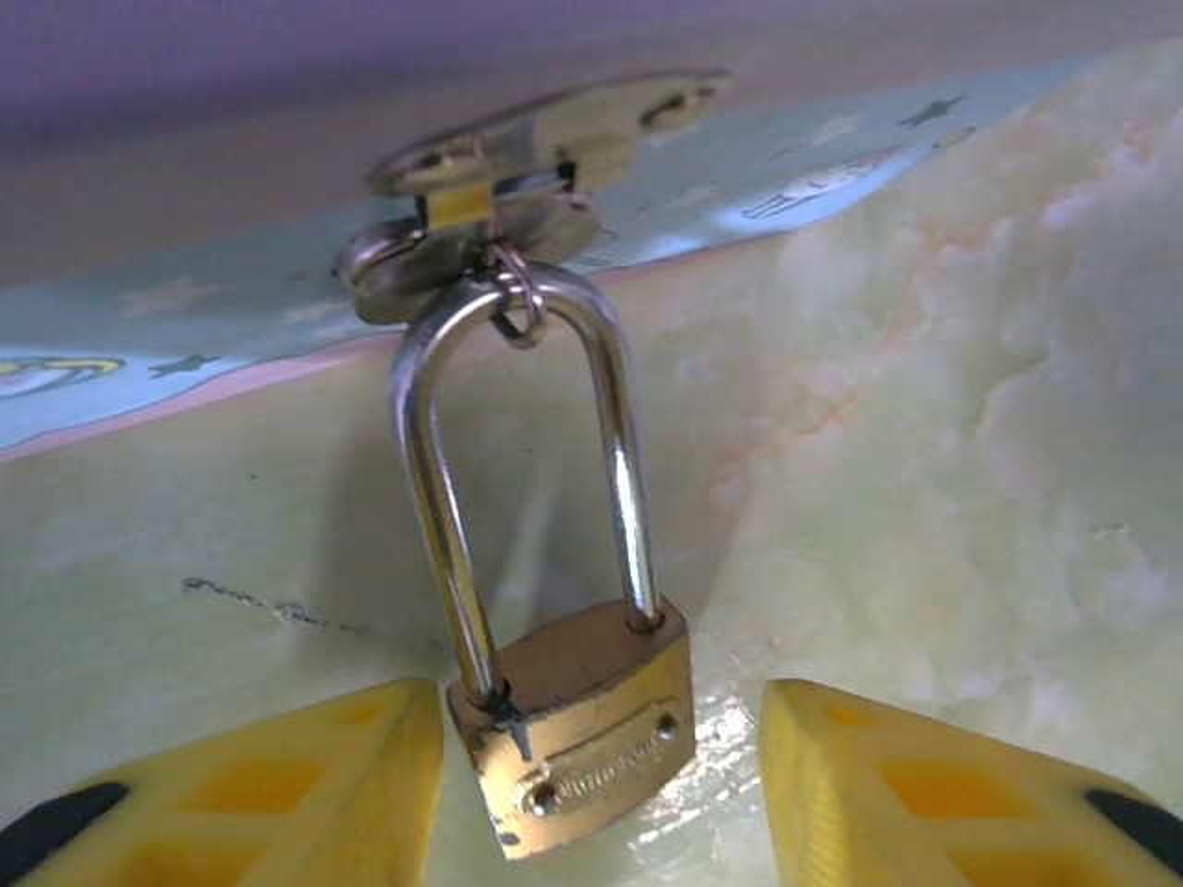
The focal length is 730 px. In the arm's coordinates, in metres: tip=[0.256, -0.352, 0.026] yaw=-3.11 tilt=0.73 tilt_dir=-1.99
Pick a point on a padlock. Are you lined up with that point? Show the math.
Padlock: pixel (577, 730)
Where the gripper would land if lowered straight down: (599, 669)
Error right in the picture: about -0.006 m
Error up in the picture: about -0.006 m
Picture right, in the arm's axes = (cos(yaw), sin(yaw)) = (cos(-3.11), sin(-3.11)) = (-1.000, -0.032)
Picture up, in the arm's axes = (-sin(yaw), cos(yaw)) = (0.032, -1.000)
Move = error right * picture right + error up * picture up = -0.006 * (-1.000, -0.032) + (-0.006) * (0.032, -1.000) = (0.006, 0.006) m
Target = tip + move = (0.256, -0.352) + (0.006, 0.006) = (0.262, -0.346) m
Distance to move = sqrt(0.006^2 + 0.006^2) = 0.008 m
Lined up (within 0.02 m)? 0.008 < 0.02, so yes
